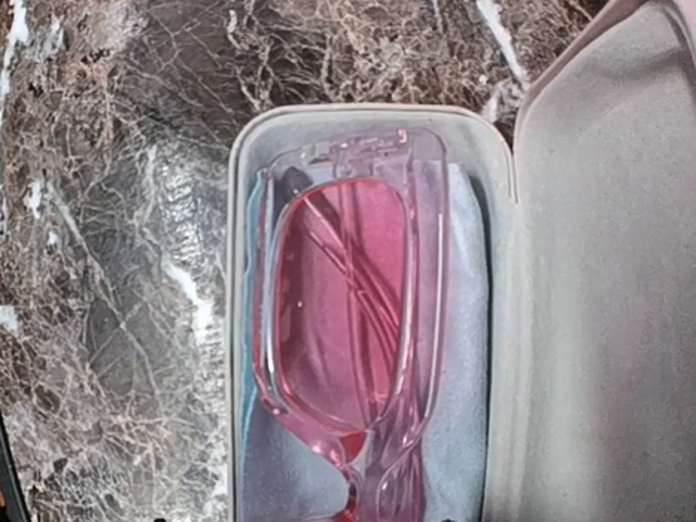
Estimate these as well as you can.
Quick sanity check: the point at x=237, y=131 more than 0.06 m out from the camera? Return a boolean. true
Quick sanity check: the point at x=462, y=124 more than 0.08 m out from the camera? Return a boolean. true
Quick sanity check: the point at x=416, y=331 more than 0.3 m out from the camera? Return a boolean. false
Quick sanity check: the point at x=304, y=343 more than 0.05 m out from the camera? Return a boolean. true
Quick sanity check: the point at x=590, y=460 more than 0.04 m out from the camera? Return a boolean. true
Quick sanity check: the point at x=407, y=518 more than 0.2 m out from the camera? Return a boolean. false
